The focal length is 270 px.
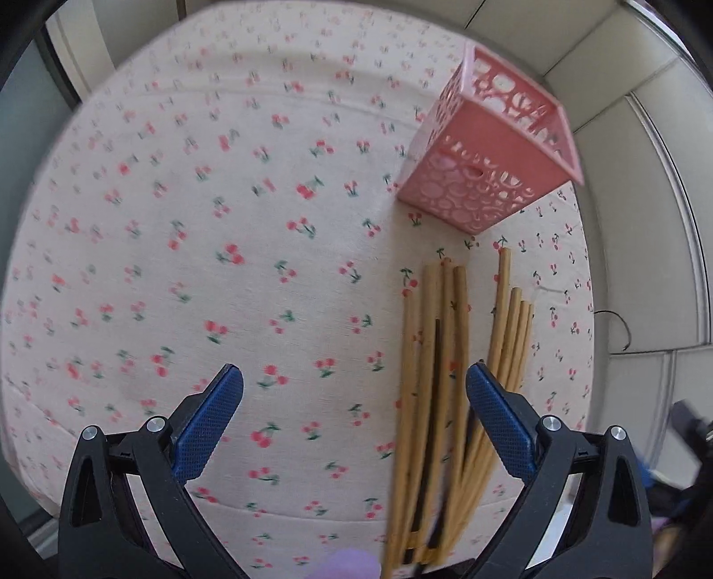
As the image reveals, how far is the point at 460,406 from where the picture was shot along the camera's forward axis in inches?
6.45

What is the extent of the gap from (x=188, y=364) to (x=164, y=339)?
0.86 inches

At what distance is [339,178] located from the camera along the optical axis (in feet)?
0.577

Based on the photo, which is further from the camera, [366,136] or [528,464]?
[366,136]

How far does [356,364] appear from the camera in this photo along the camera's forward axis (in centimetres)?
15.8

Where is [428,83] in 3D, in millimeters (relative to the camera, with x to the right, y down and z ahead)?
(72, -206, 209)

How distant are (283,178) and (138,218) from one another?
106 mm

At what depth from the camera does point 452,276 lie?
0.595ft

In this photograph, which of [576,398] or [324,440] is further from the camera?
[576,398]

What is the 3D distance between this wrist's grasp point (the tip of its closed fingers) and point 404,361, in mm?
46

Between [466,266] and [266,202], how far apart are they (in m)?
0.143

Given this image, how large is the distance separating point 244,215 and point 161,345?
0.096 m

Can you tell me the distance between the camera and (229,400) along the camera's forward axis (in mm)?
92

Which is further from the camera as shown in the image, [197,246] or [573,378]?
[573,378]

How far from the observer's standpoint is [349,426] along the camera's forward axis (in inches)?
5.91

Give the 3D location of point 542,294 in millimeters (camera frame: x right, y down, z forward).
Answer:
(164, 3, 203)

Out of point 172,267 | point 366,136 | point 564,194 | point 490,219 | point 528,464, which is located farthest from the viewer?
point 564,194

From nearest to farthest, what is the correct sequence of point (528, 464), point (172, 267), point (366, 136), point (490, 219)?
point (528, 464) → point (172, 267) → point (490, 219) → point (366, 136)

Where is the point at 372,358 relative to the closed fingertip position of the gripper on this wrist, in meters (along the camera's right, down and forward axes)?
(0.010, 0.005, 0.030)

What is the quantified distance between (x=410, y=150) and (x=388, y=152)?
1.7 centimetres

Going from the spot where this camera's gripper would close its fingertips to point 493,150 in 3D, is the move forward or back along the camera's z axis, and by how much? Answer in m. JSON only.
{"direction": "back", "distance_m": 0.022}

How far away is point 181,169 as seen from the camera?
150mm

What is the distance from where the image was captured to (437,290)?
17.7 centimetres

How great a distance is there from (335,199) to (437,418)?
0.158 metres

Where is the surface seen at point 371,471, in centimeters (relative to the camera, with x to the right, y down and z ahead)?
(1.0, 11.5, 14.8)

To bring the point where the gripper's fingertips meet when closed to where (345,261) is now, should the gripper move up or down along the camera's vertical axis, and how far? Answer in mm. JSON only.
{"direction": "up", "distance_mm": 53}

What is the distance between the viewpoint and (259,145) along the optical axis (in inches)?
6.55
